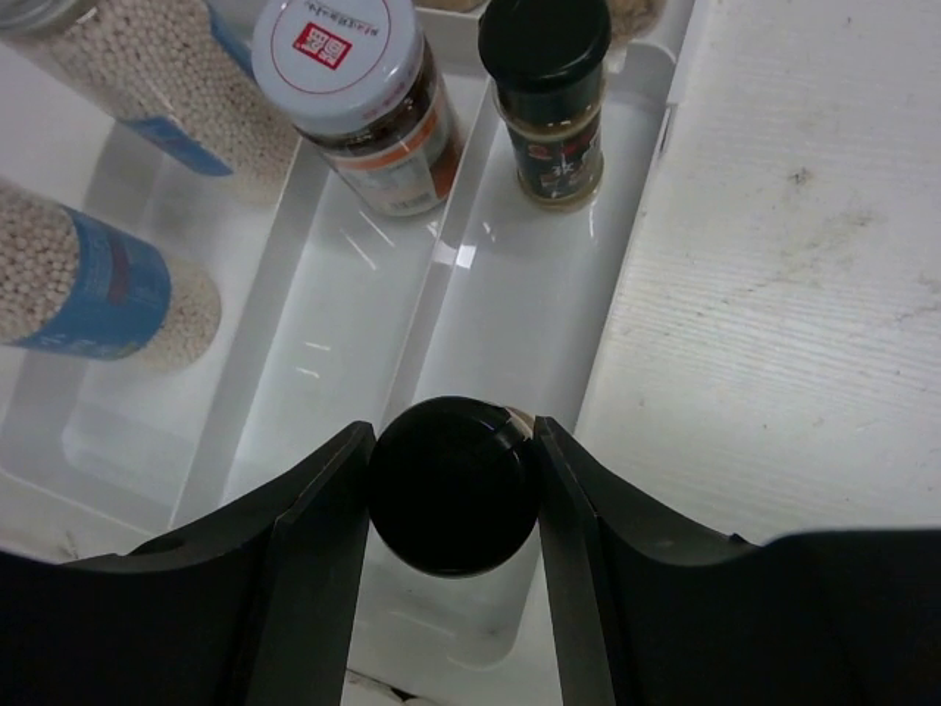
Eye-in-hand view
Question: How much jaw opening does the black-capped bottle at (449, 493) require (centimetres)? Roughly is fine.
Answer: 4

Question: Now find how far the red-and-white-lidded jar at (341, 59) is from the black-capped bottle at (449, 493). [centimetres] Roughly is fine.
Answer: 16

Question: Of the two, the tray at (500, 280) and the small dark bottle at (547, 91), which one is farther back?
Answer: tray

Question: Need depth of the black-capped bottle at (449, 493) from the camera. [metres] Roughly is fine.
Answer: 0.13

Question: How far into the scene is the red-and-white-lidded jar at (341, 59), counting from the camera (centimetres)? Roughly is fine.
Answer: 20

